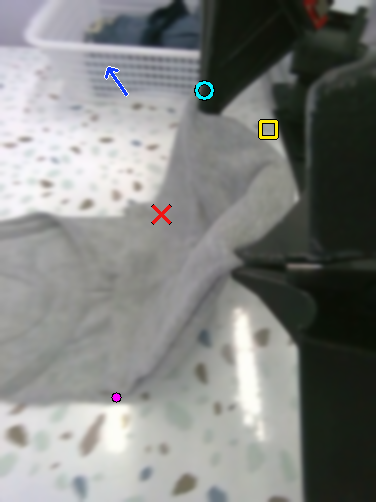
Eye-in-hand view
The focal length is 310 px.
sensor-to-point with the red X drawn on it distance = 0.350 m
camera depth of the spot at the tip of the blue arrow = 0.433 m
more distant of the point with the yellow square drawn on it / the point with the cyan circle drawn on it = The point with the yellow square drawn on it
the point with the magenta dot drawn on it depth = 0.262 m
